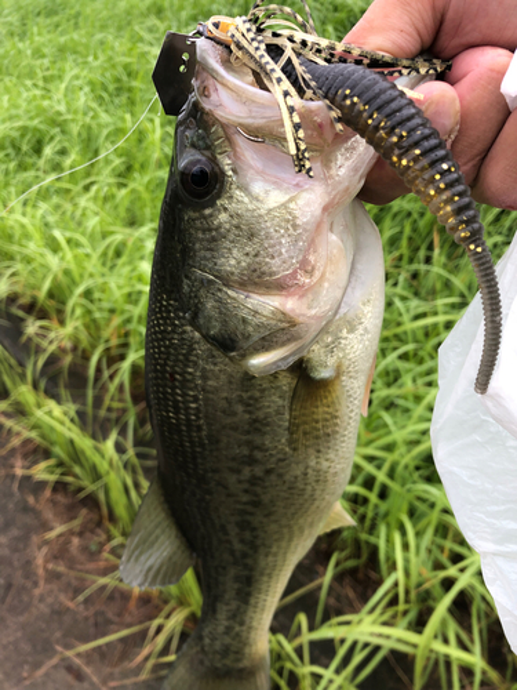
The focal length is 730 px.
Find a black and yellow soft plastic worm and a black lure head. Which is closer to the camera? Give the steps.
Black and yellow soft plastic worm: at (415, 170), depth ~ 19.4 cm
Black lure head: at (175, 71), depth ~ 23.1 cm
Comparison: 19.4 < 23.1
Answer: black and yellow soft plastic worm
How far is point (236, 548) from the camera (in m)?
0.336
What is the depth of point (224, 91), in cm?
22.1
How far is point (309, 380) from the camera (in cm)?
27.7
